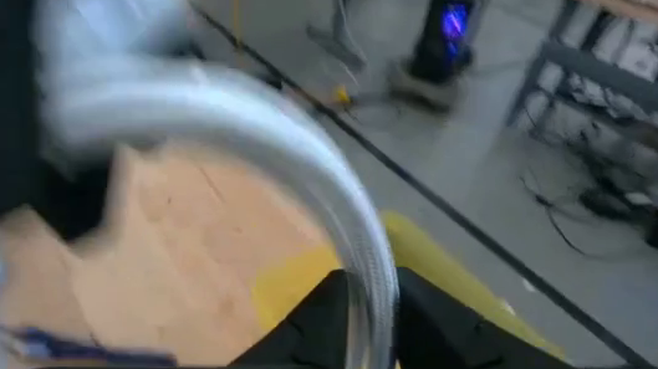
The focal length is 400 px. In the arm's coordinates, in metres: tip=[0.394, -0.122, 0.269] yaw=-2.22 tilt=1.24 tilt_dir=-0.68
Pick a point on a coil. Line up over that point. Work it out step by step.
Coil: pixel (366, 287)
Going straight down, the gripper lands at: (366, 282)
Offset right in the picture ≈ -0.003 m
Offset up in the picture ≈ -0.011 m
Picture right, in the arm's axes = (cos(yaw), sin(yaw)) = (cos(-2.22), sin(-2.22)) = (-0.605, -0.797)
Picture up, in the arm's axes = (-sin(yaw), cos(yaw)) = (0.797, -0.605)
Move = offset right * picture right + offset up * picture up = -0.003 * (-0.605, -0.797) + (-0.011) * (0.797, -0.605) = (-0.007, 0.009) m
Goal = tip + move = (0.394, -0.122) + (-0.007, 0.009) = (0.387, -0.113) m
Length of the move = sqrt((-0.007)^2 + 0.009^2) = 0.011 m
Already lined up (within 0.02 m)? 0.011 < 0.02, so yes
